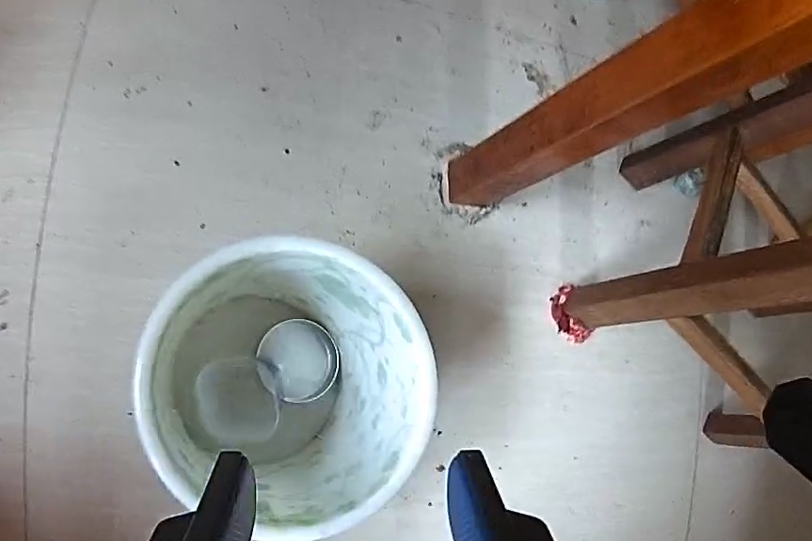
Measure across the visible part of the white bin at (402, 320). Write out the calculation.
Real span: about 18.2 cm
Edge pixels: (148, 320), (423, 454)
Span in the image = sqrt((423 - 148)^2 + (454 - 320)^2) = 306 px
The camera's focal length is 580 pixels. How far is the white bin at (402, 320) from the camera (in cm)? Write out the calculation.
Depth = focal length * real span / span in the image = 580 * 18.2 / 306 = 34.5 cm
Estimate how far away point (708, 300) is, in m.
0.406
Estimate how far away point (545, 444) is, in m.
0.579
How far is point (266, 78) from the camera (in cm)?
51.9
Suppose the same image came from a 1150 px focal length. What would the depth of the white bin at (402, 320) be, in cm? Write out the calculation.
Depth = focal length * real span / span in the image = 1150 * 18.2 / 306 = 68.4 cm
